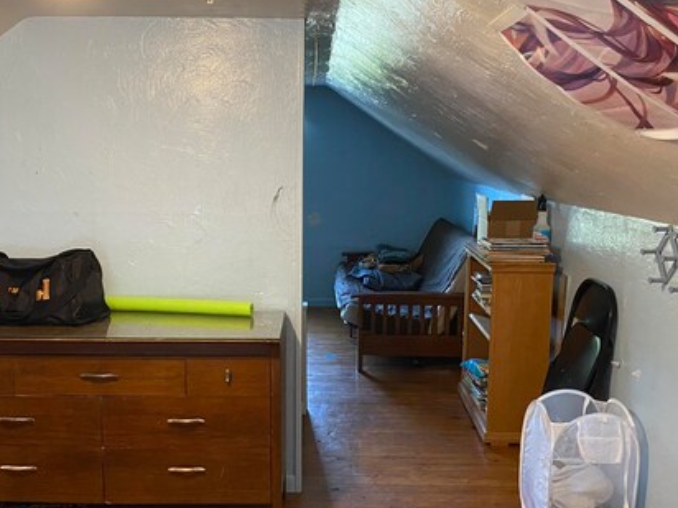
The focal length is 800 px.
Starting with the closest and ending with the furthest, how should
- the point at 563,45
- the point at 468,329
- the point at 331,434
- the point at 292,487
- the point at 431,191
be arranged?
the point at 563,45 → the point at 292,487 → the point at 331,434 → the point at 468,329 → the point at 431,191

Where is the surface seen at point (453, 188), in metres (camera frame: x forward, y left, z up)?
(7.03, -0.98, 0.56)

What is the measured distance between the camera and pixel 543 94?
88.2 inches

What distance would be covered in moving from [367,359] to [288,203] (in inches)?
97.4

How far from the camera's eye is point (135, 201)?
313 cm

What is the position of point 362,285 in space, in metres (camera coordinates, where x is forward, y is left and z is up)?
(5.87, -0.17, -0.23)

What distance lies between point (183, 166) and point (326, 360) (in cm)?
249

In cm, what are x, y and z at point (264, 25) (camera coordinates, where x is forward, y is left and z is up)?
(304, 28, 85)

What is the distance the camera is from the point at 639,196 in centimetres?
256

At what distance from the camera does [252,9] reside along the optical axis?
290 cm

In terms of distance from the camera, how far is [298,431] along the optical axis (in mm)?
3277

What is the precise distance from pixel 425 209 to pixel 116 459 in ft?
16.0

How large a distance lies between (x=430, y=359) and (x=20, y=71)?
323 cm

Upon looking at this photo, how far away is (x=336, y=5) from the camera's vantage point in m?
2.90

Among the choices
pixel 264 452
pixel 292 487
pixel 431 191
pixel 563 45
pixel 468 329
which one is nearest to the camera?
pixel 563 45

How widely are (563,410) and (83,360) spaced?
175cm

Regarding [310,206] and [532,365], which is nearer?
[532,365]

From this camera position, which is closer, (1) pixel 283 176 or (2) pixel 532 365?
(1) pixel 283 176

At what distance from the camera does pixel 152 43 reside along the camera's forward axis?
3048 millimetres

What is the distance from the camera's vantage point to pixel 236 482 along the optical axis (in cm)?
276

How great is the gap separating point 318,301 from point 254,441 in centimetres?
452

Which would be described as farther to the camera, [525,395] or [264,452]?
[525,395]

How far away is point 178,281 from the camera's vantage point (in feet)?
10.4
